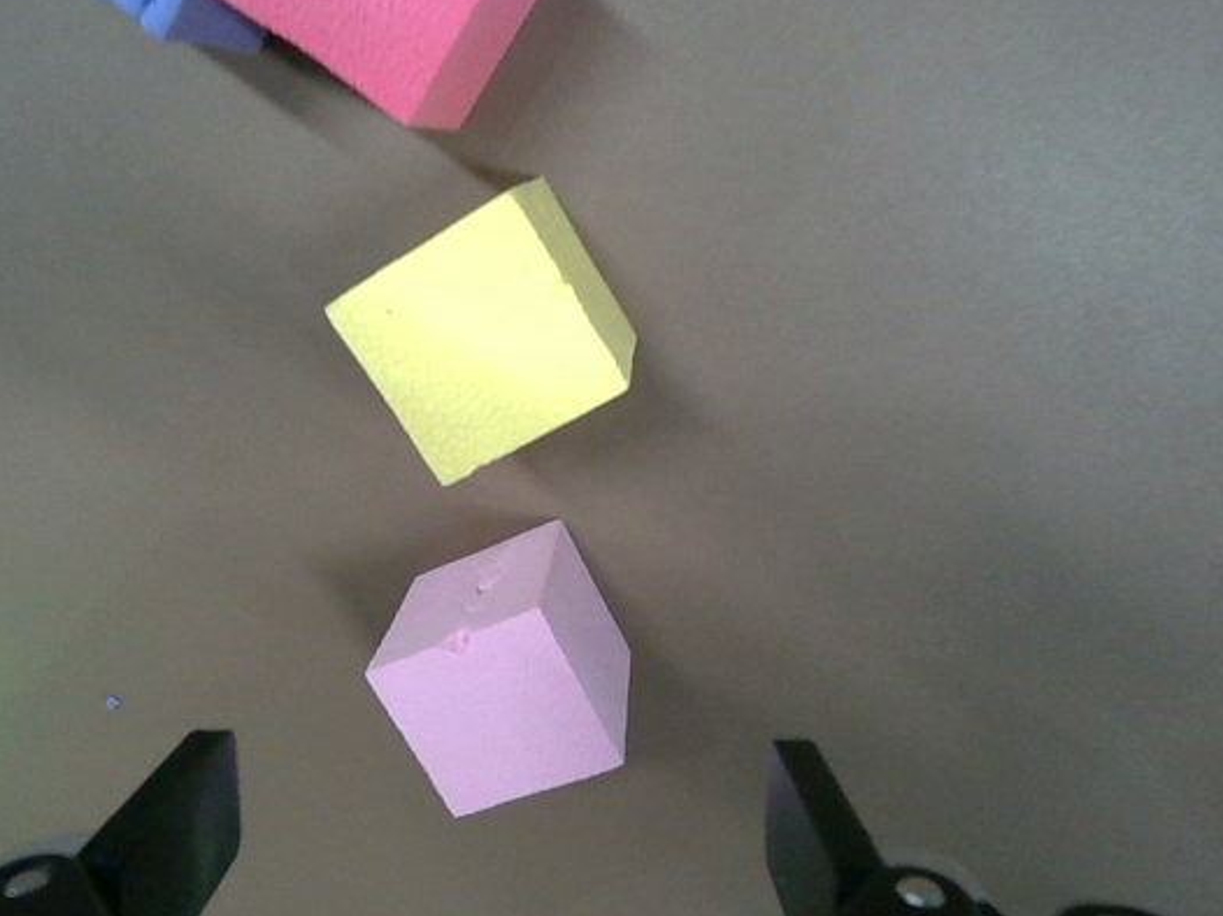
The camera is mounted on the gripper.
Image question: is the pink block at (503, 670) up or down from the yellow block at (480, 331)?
down
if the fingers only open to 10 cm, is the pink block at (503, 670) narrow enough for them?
yes
